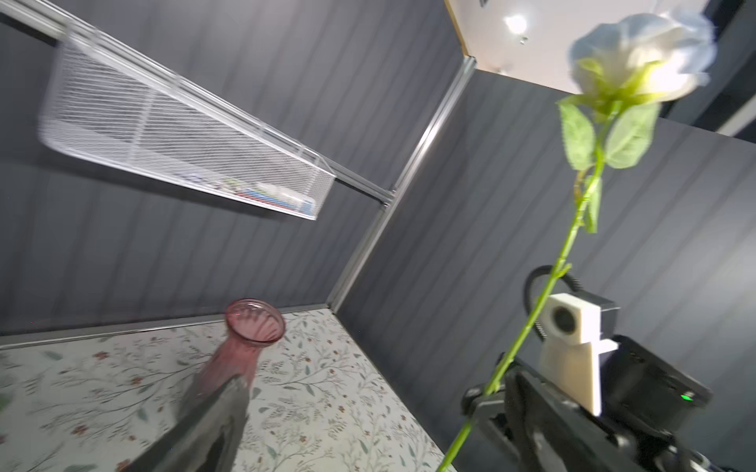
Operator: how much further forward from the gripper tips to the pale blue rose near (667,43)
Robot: about 12.1 cm
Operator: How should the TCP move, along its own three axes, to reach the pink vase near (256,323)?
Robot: left: 20.3 cm; down: 23.8 cm; forward: 28.2 cm
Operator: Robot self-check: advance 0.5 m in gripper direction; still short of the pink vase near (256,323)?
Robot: no
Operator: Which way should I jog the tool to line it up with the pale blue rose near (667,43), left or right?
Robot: right
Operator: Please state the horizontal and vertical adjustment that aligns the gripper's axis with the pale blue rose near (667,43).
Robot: right: 17.1 cm; up: 11.3 cm
